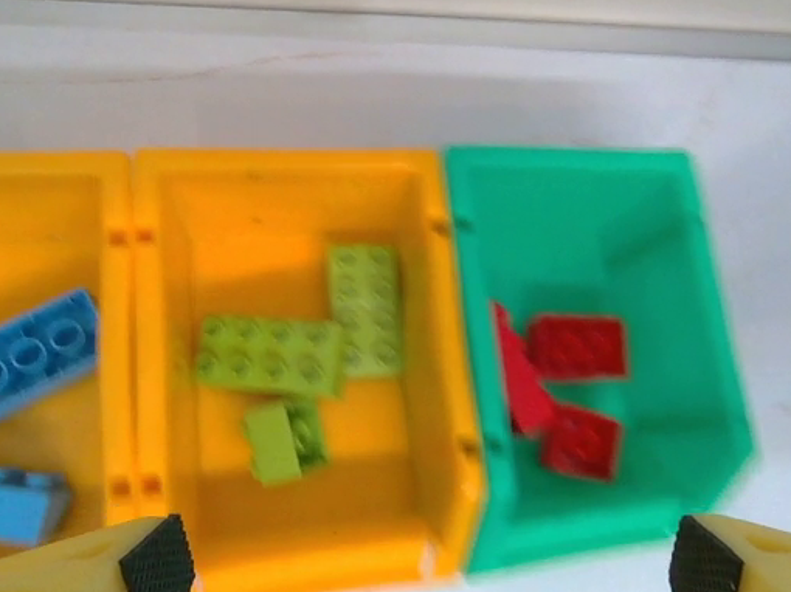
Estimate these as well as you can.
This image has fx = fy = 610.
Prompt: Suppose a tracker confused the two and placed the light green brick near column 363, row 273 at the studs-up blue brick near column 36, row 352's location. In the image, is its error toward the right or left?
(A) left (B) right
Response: A

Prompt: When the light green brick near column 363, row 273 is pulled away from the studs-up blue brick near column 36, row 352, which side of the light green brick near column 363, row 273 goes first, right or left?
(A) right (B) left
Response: A

